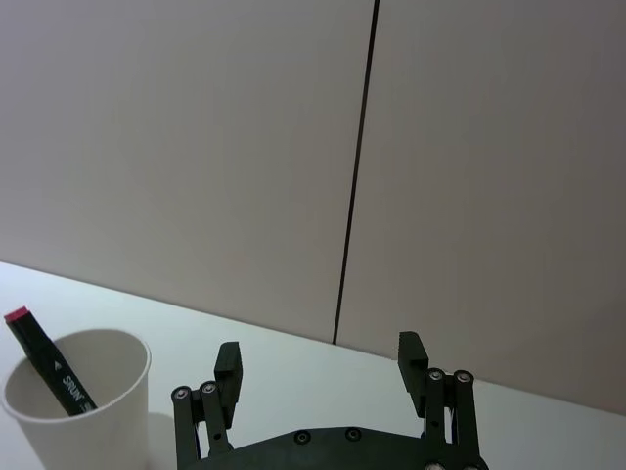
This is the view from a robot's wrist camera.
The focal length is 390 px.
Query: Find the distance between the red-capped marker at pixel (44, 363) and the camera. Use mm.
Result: 263 mm
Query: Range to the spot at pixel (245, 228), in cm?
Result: 44.6 cm
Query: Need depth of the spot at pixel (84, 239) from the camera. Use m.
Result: 0.525 m
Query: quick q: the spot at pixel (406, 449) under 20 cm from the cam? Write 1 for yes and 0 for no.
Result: 1
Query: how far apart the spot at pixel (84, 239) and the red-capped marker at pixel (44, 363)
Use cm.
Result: 30.3 cm
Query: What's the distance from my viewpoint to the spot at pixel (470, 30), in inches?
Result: 12.0 in
